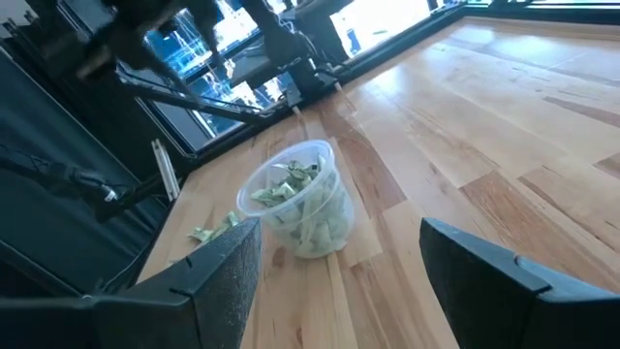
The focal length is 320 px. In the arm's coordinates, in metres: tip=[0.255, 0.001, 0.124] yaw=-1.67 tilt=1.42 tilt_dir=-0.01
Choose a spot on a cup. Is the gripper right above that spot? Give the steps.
Cup: at (301, 198)
Spot straight below the gripper: below the picture
Gap right in the picture ≈ -0.057 m
Gap up in the picture ≈ 0.133 m
Picture right, in the arm's axes = (cos(yaw), sin(yaw)) = (cos(-1.67), sin(-1.67)) = (-0.099, -0.995)
Picture up, in the arm's axes = (-sin(yaw), cos(yaw)) = (0.995, -0.099)
Move = gap right × picture right + gap up × picture up = -0.057 × (-0.099, -0.995) + 0.133 × (0.995, -0.099) = (0.138, 0.044) m
Target = tip + move = (0.255, 0.001) + (0.138, 0.044) = (0.393, 0.045) m
Length of the move = √(0.138² + 0.044²) = 0.145 m
Lined up (within 0.02 m)? 0.145 ≥ 0.02, so no
